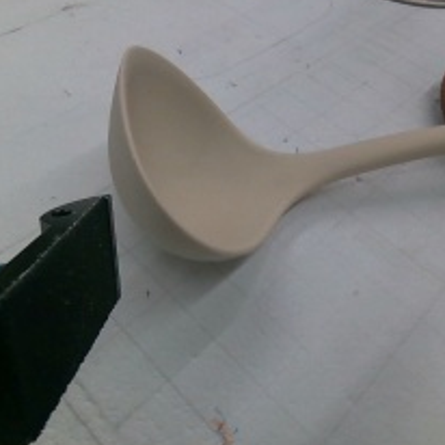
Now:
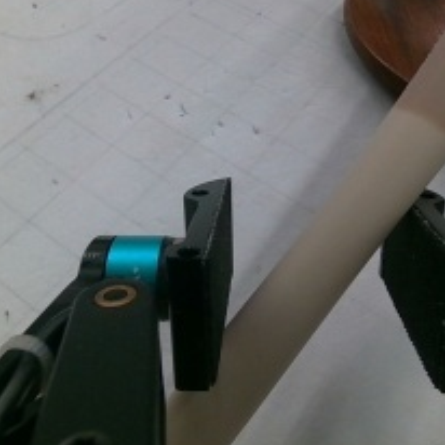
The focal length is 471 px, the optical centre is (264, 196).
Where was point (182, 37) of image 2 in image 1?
[299, 93]
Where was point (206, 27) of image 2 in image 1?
[320, 87]
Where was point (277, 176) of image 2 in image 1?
[375, 219]
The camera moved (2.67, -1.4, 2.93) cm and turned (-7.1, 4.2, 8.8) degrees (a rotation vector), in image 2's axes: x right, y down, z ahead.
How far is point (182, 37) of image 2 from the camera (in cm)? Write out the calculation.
Same point in image 1: (299, 93)
Lens distortion: small
With the camera's turn undone = (299, 93) rotated by (7.1, -4.2, -8.8) degrees = (244, 29)
Disparity in x = 244 − 182 = 62 px
Pixels from centre = 244 − 264 = -20 px
Depth = (focal length × move right − pixels from centre × move ahead) ÷ disparity = (471 × 2.67 − (-20) × 2.93) ÷ 62 = (1257.57 − (-58.6)) ÷ 62 = 1316.17 ÷ 62 = 21.2 cm
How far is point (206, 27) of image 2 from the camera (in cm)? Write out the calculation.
Same point in image 1: (320, 87)
Lens distortion: small
With the camera's turn undone = (320, 87) rotated by (7.1, -4.2, -8.8) degrees = (264, 19)
Disparity in x = 264 − 206 = 58 px
Pixels from centre = 264 − 264 = 0 px
Depth = (focal length × move right − pixels from centre × move ahead) ÷ disparity = (471 × 2.67 − 0 × 2.93) ÷ 58 = (1257.57 − 0) ÷ 58 = 1257.57 ÷ 58 = 21.7 cm
